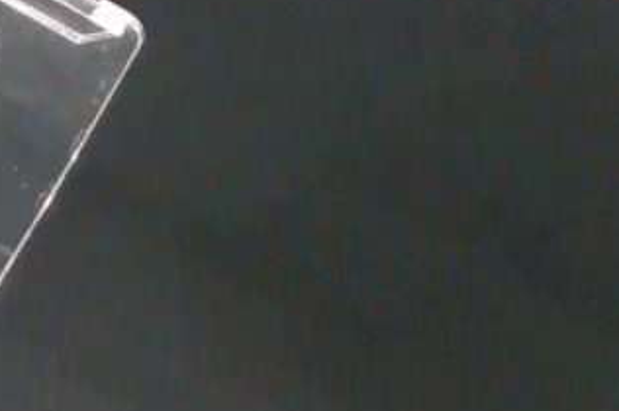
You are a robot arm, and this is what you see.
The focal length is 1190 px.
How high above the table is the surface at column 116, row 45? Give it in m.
Approximately 0.184 m.
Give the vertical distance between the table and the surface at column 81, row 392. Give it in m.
Approximately 0.000 m.
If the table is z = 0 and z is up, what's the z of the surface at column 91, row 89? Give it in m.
Approximately 0.184 m.
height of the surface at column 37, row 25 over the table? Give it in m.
Approximately 0.183 m.
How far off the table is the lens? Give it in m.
Approximately 0.347 m.
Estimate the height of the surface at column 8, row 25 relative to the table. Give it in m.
Approximately 0.183 m.
